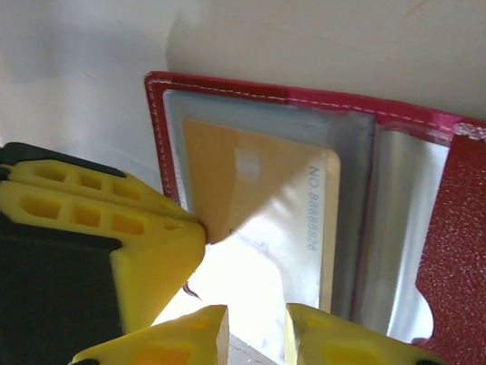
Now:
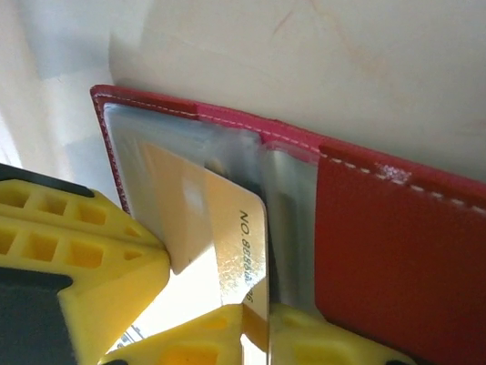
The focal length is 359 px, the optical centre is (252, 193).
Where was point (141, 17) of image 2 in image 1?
[224, 3]
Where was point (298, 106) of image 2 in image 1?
[423, 88]
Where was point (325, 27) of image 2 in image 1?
[474, 8]
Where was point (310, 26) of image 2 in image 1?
[455, 8]
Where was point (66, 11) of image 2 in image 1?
[113, 0]
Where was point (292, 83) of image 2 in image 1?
[420, 65]
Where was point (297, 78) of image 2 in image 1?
[427, 60]
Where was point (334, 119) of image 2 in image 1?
[467, 98]
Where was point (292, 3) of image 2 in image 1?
out of view
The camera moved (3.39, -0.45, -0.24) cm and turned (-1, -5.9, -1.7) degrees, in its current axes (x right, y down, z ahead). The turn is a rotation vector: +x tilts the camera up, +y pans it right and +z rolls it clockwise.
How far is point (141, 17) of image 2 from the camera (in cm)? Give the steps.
Same point in image 1: (224, 3)
Lens distortion: small
Corrected for the turn = (224, 3) rotated by (1, 5.9, 1.7) degrees = (267, -5)
Parallax in x = 267 − 141 = 126 px
Pixels from centre = 267 − 252 = 15 px
Depth = (focal length × move right − pixels from centre × move ahead) ÷ parallax = (359 × 3.39 − 15 × (-0.24)) ÷ 126 = (1217.01 − (-3.6)) ÷ 126 = 1220.61 ÷ 126 = 9.7 cm
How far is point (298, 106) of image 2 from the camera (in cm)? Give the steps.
Same point in image 1: (423, 88)
Lens distortion: small
Corrected for the turn = (423, 88) rotated by (1, 5.9, 1.7) degrees = (475, 81)
Parallax in x = 475 − 298 = 177 px
Pixels from centre = 475 − 252 = 223 px
Depth = (focal length × move right − pixels from centre × move ahead) ÷ parallax = (359 × 3.39 − 223 × (-0.24)) ÷ 177 = (1217.01 − (-53.52)) ÷ 177 = 1270.53 ÷ 177 = 7.2 cm
